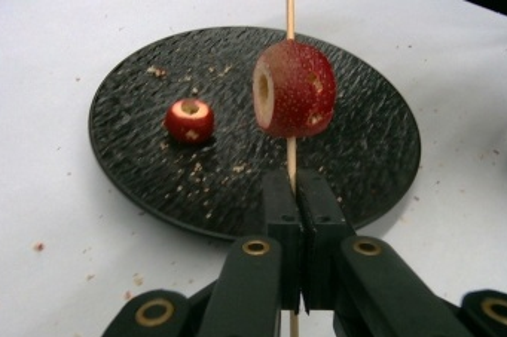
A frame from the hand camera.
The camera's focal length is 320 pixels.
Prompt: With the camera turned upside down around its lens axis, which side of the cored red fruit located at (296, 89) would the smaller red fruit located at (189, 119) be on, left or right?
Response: right

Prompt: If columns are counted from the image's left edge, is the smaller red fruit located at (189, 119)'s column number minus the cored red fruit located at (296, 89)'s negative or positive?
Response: negative

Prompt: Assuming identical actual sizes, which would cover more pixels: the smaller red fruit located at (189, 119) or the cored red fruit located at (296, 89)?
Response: the cored red fruit

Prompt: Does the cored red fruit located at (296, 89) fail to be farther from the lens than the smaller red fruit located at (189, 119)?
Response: yes

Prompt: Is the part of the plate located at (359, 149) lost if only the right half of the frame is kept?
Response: no

